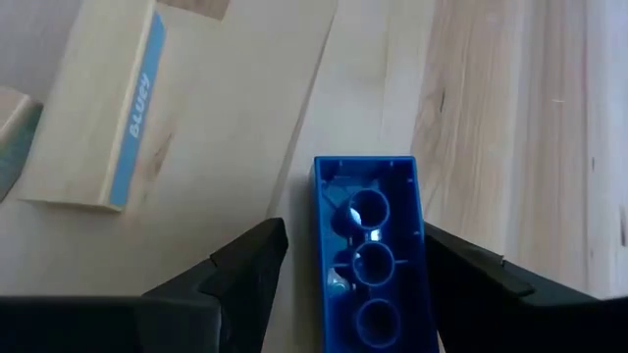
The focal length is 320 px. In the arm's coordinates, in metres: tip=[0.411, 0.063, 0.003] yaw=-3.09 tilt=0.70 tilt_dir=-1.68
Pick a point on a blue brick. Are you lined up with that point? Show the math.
Blue brick: pixel (370, 256)
Going straight down, the gripper lands at: (352, 234)
Error right in the image ≈ 0.003 m
Error up in the image ≈ -0.009 m
Image right, in the arm's axes = (cos(yaw), sin(yaw)) = (cos(-3.09), sin(-3.09)) = (-0.999, -0.052)
Image up, in the arm's axes = (-sin(yaw), cos(yaw)) = (0.052, -0.999)
Move = error right × image right + error up × image up = 0.003 × (-0.999, -0.052) + (-0.009) × (0.052, -0.999) = (-0.003, 0.009) m
New position = tip + move = (0.411, 0.063) + (-0.003, 0.009) = (0.408, 0.072) m
Distance to move = √((-0.003)² + 0.009²) = 0.009 m
Lined up (within 0.02 m)? 0.009 < 0.02, so yes
